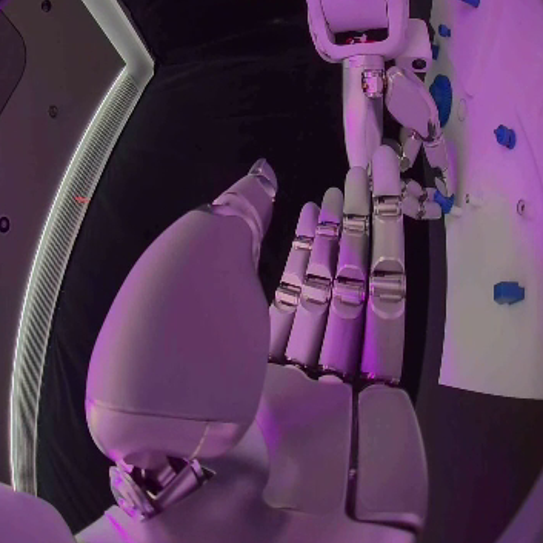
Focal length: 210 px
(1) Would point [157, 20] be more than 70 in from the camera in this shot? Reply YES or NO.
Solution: NO
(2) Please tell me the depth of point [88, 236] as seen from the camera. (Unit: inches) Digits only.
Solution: 35.8
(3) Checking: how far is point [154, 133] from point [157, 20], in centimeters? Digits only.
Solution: 72.4
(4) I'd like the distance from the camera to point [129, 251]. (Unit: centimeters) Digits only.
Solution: 81.2
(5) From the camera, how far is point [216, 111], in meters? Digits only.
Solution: 0.822
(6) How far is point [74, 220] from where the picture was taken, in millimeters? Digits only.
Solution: 883
